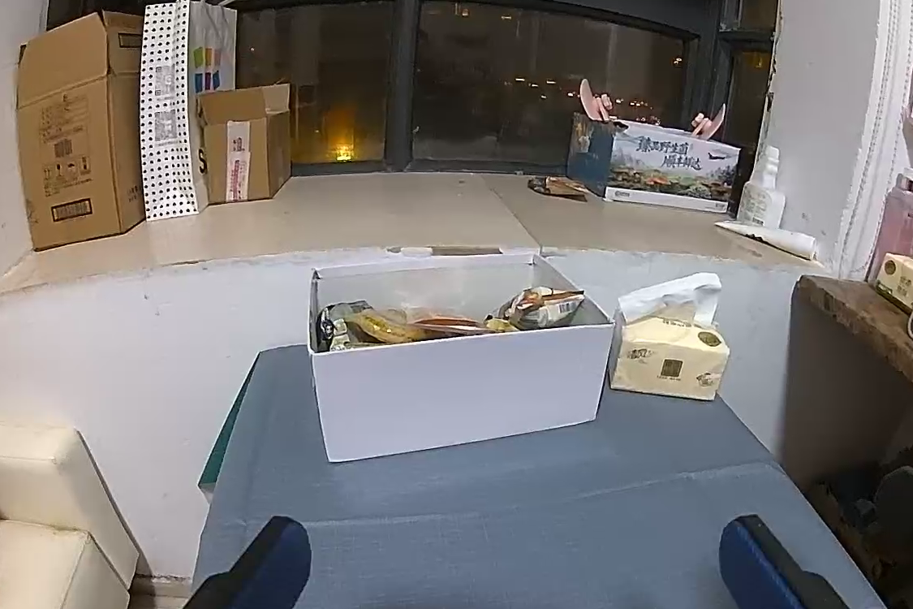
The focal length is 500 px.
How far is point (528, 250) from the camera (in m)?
0.621
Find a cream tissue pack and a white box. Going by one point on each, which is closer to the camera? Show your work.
Cream tissue pack: pixel (673, 349), depth ≈ 55.0 cm
White box: pixel (462, 389), depth ≈ 44.7 cm
Comparison: 44.7 < 55.0
Closer to the camera: white box
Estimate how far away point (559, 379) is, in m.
0.482
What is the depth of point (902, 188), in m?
0.658
